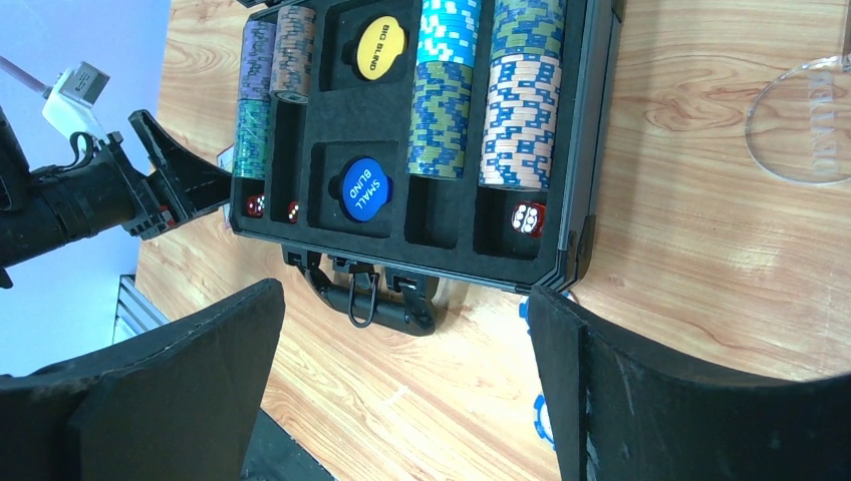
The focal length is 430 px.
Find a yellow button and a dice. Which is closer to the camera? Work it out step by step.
Yellow button: pixel (382, 40), depth ≈ 32.3 cm
Dice: pixel (527, 215), depth ≈ 23.9 cm
Comparison: 23.9 < 32.3
Closer to the camera: dice
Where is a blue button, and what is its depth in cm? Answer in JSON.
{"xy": [364, 194], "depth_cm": 33.0}
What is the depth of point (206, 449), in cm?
9.7
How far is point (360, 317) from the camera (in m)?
0.356
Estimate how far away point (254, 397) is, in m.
0.123
